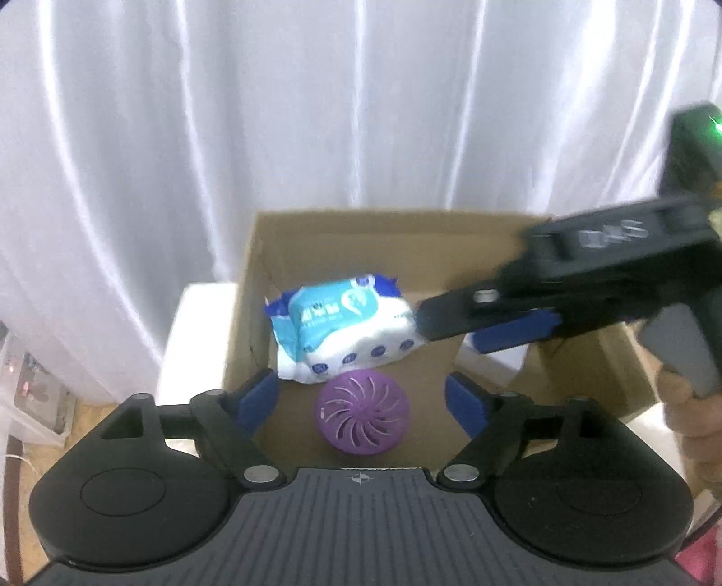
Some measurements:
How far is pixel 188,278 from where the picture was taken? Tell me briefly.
Roughly 537 mm from the viewpoint.

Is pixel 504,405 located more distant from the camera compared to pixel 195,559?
yep

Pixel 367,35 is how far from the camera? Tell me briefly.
314 mm, roughly.

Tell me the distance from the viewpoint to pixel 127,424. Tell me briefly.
75 mm, roughly.

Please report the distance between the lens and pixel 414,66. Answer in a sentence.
The camera is 370 mm from pixel 414,66.

